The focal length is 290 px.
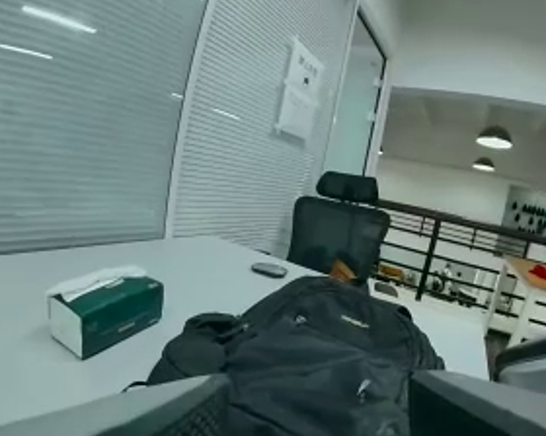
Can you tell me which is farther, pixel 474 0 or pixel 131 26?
pixel 474 0

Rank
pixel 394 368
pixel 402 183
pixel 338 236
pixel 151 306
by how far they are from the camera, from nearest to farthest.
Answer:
1. pixel 394 368
2. pixel 151 306
3. pixel 338 236
4. pixel 402 183

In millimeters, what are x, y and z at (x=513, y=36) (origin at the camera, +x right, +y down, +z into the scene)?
(2071, -1689, 1878)

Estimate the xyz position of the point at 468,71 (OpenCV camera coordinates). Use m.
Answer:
(1.703, -1.358, 2.141)

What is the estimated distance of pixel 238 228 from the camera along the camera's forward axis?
1340mm

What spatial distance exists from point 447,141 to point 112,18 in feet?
14.87

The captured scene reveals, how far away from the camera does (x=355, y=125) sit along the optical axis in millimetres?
2276

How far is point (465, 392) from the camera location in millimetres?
59

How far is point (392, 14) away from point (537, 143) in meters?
3.19

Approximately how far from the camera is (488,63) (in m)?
2.03

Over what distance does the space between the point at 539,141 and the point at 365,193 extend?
406.5cm

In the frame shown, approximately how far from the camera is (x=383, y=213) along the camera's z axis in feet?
4.73

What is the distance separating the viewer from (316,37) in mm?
1478

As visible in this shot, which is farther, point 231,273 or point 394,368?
point 231,273

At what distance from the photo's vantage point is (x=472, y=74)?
2125 mm

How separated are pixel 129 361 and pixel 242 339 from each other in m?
0.16

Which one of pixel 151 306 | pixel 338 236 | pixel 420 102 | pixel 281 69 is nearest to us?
pixel 151 306

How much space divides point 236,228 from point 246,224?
0.216ft

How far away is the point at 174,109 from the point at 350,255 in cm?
101.0

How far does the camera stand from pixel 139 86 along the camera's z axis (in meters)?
0.82

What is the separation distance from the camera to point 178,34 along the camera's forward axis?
864 millimetres

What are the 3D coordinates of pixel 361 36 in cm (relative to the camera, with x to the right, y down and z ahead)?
(64.6, -142.3, 201.5)

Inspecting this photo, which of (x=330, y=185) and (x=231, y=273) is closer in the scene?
(x=231, y=273)
